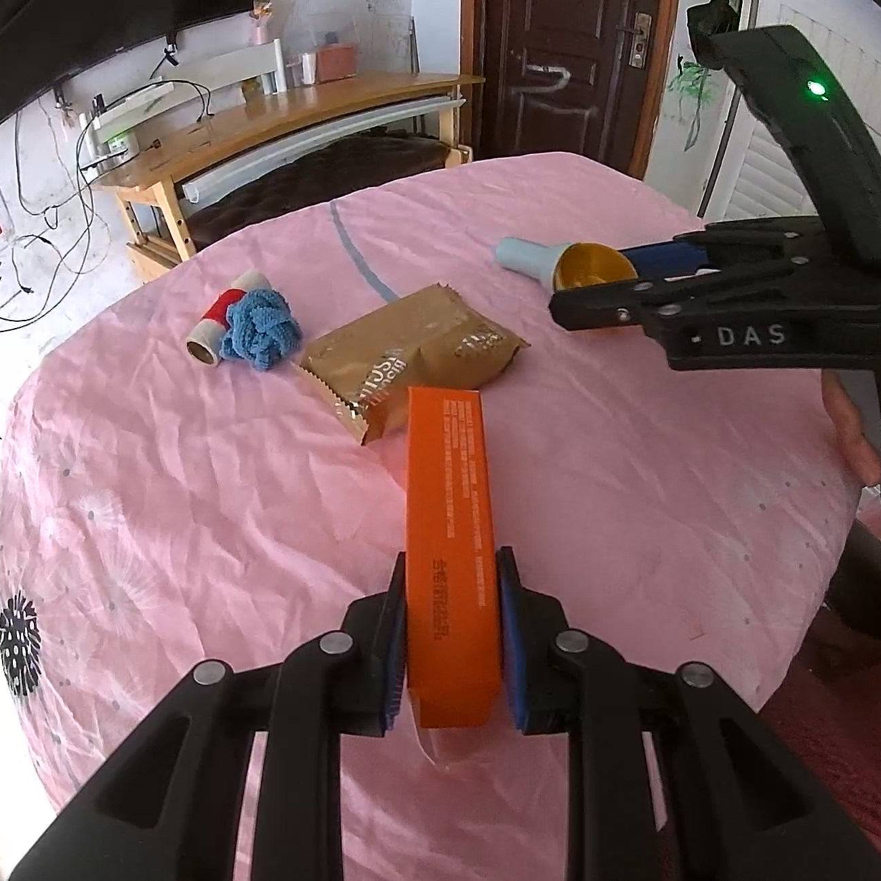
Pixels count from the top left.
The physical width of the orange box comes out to 2.3 centimetres.
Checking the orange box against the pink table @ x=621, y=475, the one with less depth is the orange box.
